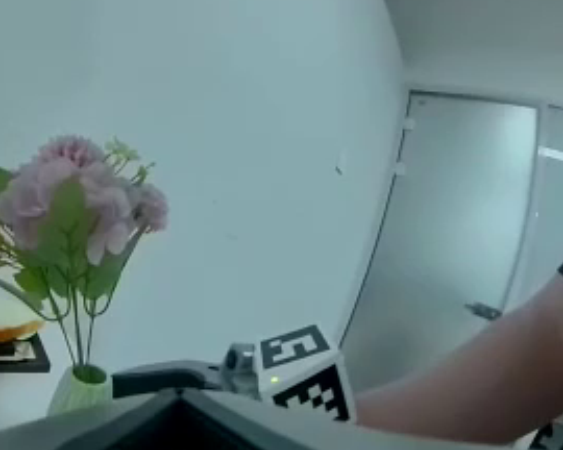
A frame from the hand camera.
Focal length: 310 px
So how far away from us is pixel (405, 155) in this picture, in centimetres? 231 centimetres.
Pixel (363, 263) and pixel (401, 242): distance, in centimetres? About 32 centimetres.
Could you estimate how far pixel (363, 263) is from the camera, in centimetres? It's about 222 centimetres away.
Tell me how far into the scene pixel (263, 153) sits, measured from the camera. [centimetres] It's about 93 centimetres away.
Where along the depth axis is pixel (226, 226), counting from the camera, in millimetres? Roughly 857 millimetres from the viewpoint.
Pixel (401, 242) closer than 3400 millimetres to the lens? Yes.
